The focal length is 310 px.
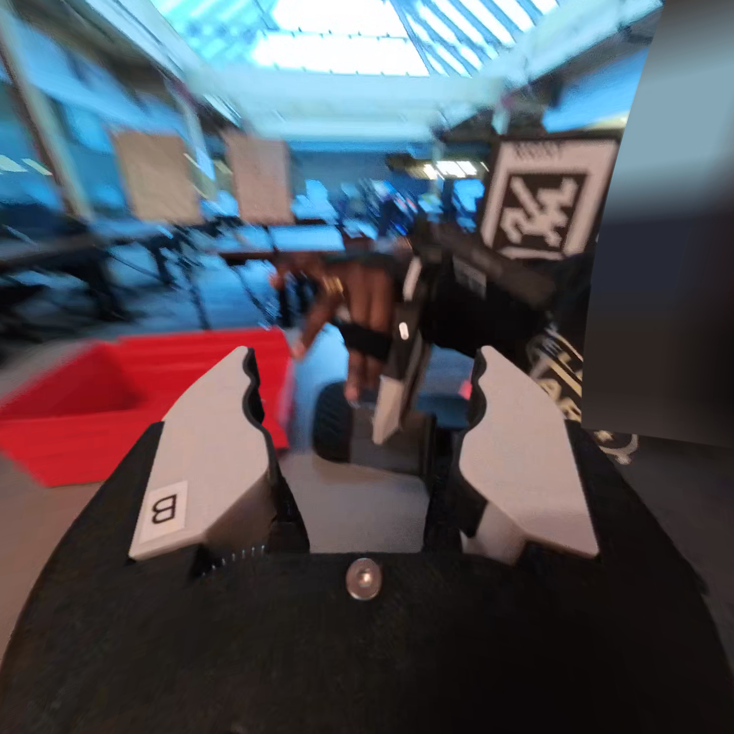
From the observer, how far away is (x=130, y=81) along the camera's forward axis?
188.22 inches

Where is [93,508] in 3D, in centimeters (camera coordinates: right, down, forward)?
(-5.7, 2.9, 6.4)

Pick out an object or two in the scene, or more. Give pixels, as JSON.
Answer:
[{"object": "red bin", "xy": [99, 405]}]

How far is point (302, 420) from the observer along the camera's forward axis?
0.461 metres

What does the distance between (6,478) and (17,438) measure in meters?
0.118

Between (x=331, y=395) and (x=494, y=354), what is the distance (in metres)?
0.383

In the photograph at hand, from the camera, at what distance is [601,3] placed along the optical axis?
393.8 centimetres

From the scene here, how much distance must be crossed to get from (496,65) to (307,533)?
6.915 metres

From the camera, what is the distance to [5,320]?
2213mm

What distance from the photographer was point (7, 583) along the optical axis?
0.268 meters

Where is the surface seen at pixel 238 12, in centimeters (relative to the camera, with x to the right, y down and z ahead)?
(-180.1, -496.0, 431.2)

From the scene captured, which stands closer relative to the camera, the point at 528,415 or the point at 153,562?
the point at 153,562

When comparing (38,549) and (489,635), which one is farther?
(38,549)

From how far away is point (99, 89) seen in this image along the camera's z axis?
4.556 metres

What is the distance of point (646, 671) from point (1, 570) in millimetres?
457

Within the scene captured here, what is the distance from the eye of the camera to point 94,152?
461.9 centimetres

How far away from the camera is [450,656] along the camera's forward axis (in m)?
0.042

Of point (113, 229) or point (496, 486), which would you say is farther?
point (113, 229)
